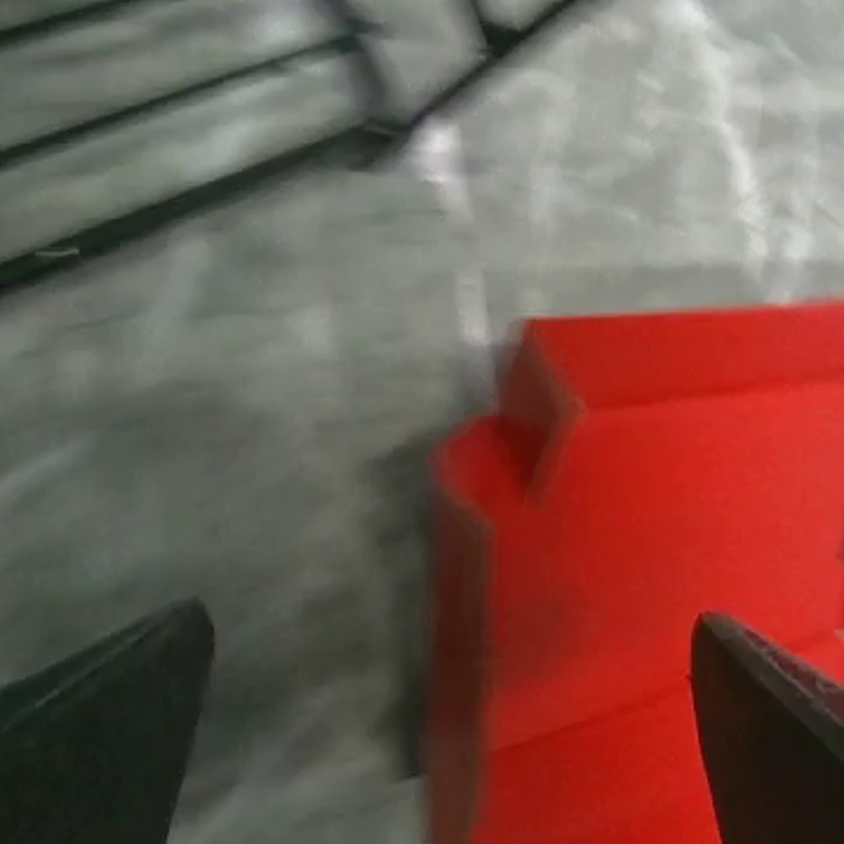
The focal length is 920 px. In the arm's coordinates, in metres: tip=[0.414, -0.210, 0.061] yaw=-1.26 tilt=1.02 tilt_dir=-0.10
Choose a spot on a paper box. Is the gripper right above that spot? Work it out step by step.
Paper box: pixel (699, 534)
Spot straight below the gripper: (334, 605)
Gap right in the image ~ 0.088 m
Gap up in the image ~ 0.015 m
Image right, in the arm's axes = (cos(yaw), sin(yaw)) = (cos(-1.26), sin(-1.26)) = (0.306, -0.952)
Image up, in the arm's axes = (-sin(yaw), cos(yaw)) = (0.952, 0.306)
Move = gap right * image right + gap up * image up = 0.088 * (0.306, -0.952) + 0.015 * (0.952, 0.306) = (0.041, -0.079) m
Goal = tip + move = (0.414, -0.210) + (0.041, -0.079) = (0.455, -0.289) m
Length of the move = sqrt(0.041**2 + (-0.079)**2) = 0.089 m
Lined up (within 0.02 m)? 0.089 >= 0.02, so no
